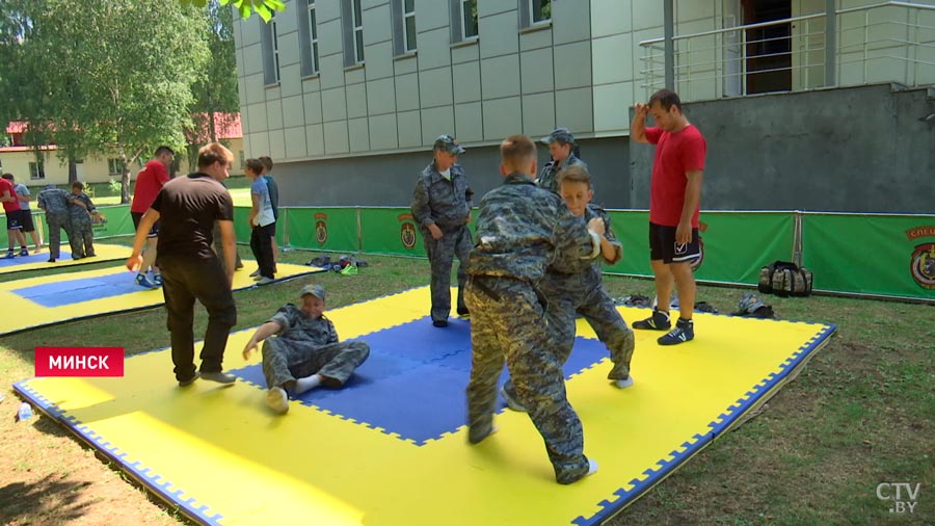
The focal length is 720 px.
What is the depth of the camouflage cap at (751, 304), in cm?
753.9
